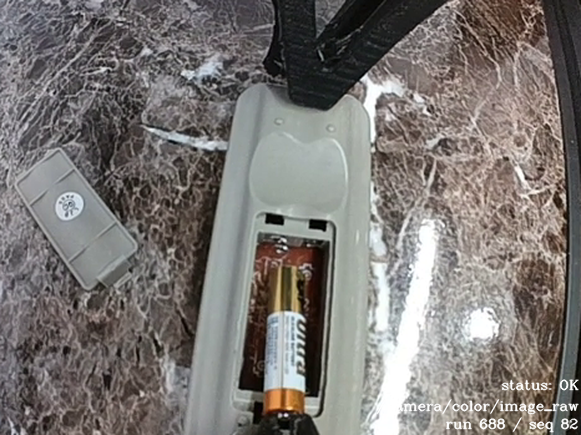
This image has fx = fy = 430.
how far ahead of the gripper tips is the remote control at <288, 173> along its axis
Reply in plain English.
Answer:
6.0 cm ahead.
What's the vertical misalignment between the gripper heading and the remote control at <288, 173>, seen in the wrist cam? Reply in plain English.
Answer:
Should be 4.3 cm up.
